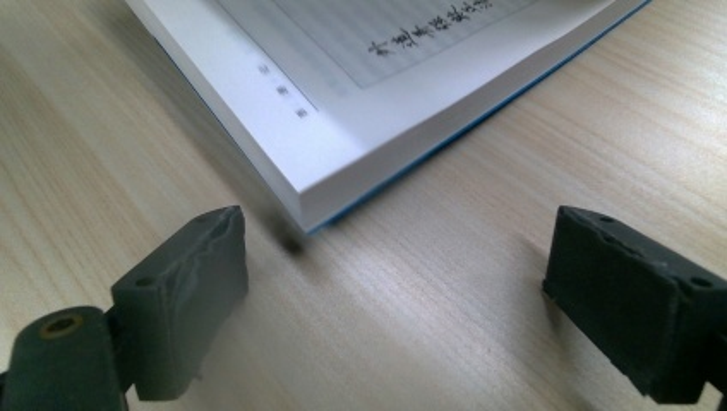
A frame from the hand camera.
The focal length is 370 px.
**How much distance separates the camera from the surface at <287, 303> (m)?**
0.100 metres

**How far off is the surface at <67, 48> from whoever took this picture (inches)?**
5.8 inches

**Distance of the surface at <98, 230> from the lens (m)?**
0.111 metres

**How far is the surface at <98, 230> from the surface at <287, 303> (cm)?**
6.3 centimetres

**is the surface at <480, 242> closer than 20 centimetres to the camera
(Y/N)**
Y

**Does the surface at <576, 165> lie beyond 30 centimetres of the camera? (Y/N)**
N

